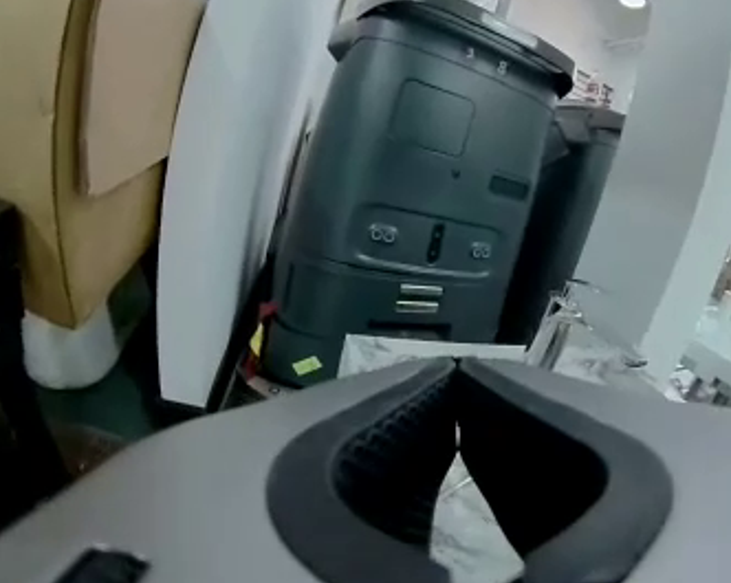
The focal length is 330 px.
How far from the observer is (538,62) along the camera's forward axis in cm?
50.5

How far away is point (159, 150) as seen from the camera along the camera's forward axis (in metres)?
0.459

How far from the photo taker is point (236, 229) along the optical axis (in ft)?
2.433

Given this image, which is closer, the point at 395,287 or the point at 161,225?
the point at 161,225

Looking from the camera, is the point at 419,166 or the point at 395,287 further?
the point at 395,287

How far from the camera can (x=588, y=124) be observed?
754 millimetres

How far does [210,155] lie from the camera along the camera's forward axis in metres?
0.494

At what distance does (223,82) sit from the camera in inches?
17.38

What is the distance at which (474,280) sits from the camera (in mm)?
746

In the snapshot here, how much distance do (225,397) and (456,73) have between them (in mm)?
855

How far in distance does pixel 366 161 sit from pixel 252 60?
0.267 m

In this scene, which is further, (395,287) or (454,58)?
(395,287)

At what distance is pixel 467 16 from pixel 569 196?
673 mm

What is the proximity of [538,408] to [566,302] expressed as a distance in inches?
12.63

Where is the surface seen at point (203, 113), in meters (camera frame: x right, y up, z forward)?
(-0.263, 0.255, 0.462)

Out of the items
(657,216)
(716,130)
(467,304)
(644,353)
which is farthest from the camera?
(467,304)

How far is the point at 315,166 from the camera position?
651mm

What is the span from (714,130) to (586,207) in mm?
512

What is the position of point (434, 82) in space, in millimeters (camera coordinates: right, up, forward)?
(116, 386, 527)

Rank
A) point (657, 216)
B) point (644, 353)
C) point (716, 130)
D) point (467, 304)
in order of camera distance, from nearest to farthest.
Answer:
point (716, 130), point (657, 216), point (644, 353), point (467, 304)

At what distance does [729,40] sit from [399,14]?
0.636 m

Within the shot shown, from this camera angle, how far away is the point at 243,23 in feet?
1.308

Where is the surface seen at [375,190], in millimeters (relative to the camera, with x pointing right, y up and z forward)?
(14, 191, 621)
